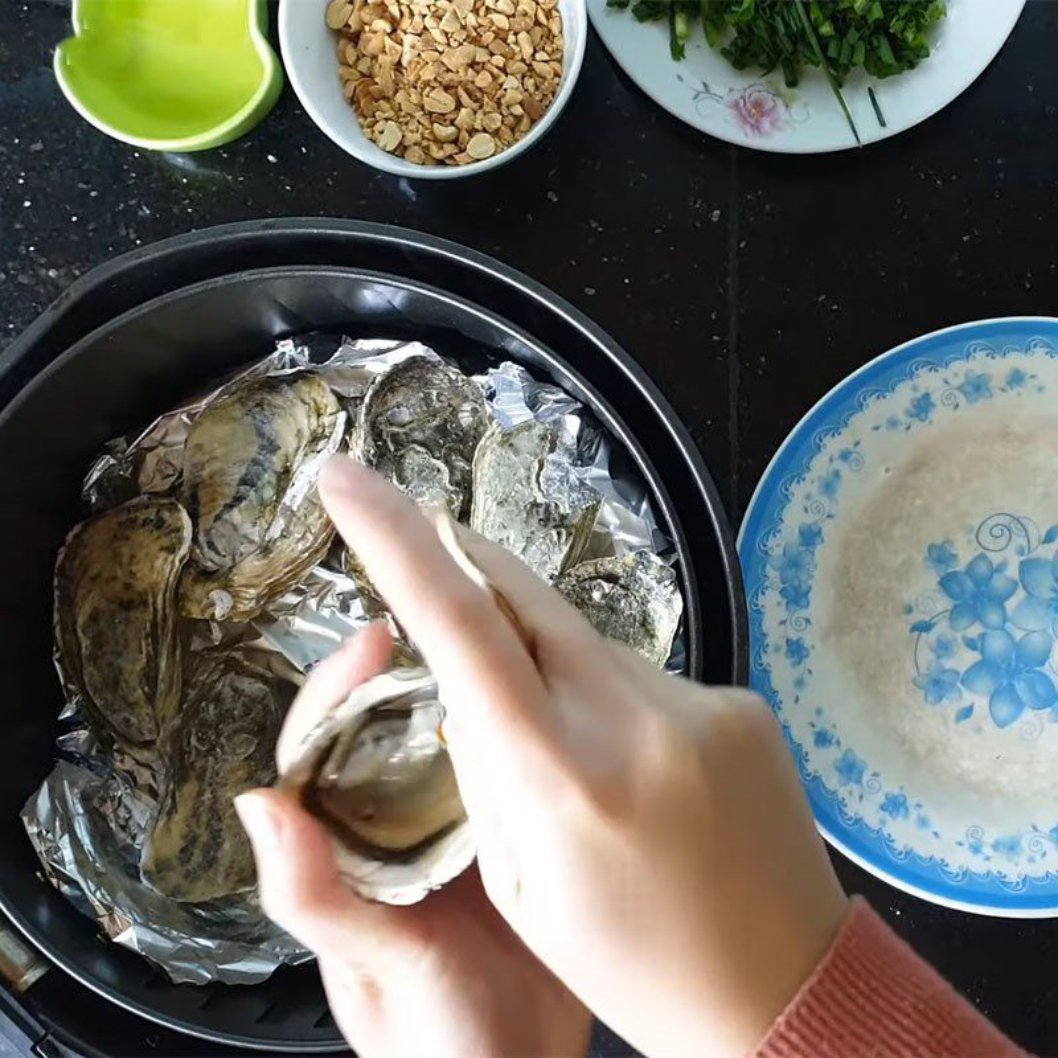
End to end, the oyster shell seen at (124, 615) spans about 0.08 meters.
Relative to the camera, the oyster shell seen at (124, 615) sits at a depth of 0.52 meters.
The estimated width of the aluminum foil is 0.21 meters.
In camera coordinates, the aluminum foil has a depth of 0.54 meters.
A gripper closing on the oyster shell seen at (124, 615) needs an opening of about 0.04 meters.
